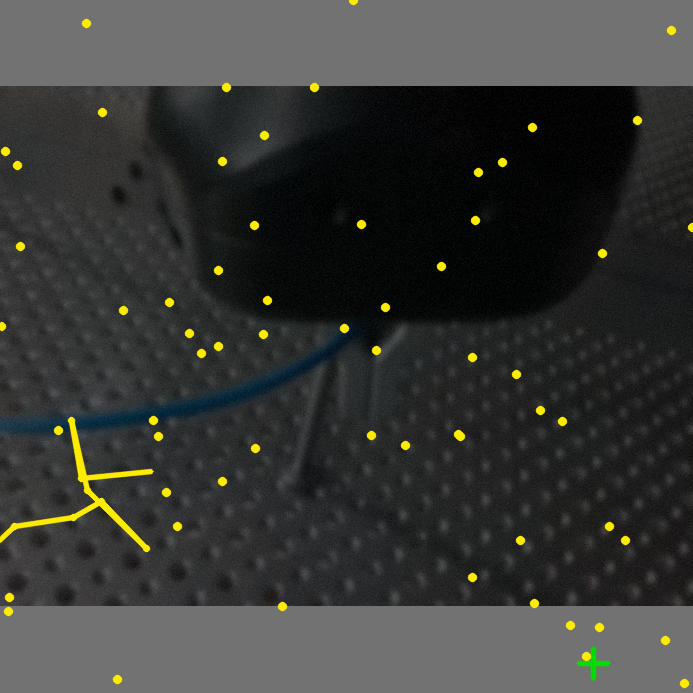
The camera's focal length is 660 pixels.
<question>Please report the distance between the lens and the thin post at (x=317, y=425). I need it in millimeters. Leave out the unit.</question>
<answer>284</answer>
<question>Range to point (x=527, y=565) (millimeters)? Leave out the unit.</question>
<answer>306</answer>
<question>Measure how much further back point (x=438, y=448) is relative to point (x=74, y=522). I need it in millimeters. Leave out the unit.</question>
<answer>61</answer>
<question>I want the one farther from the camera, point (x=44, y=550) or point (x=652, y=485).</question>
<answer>point (x=652, y=485)</answer>
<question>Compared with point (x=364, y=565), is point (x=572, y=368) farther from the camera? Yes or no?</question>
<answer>Yes</answer>
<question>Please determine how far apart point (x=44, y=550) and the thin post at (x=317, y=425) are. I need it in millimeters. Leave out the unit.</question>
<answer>125</answer>
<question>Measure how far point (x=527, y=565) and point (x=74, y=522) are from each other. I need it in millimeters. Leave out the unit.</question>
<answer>204</answer>
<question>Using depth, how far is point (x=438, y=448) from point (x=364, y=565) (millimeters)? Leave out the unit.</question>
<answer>78</answer>
